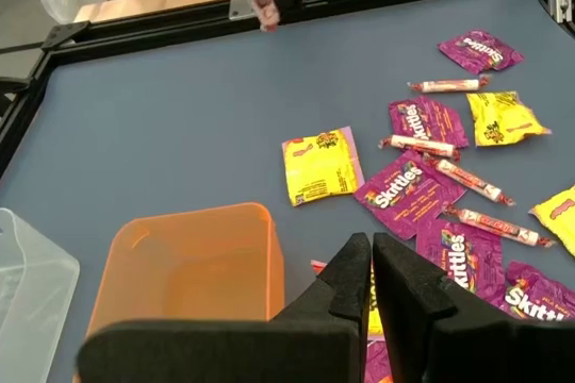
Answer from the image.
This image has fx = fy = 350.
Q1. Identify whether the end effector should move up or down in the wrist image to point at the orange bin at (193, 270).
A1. down

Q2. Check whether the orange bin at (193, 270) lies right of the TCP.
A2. no

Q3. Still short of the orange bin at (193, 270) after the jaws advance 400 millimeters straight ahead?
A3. no

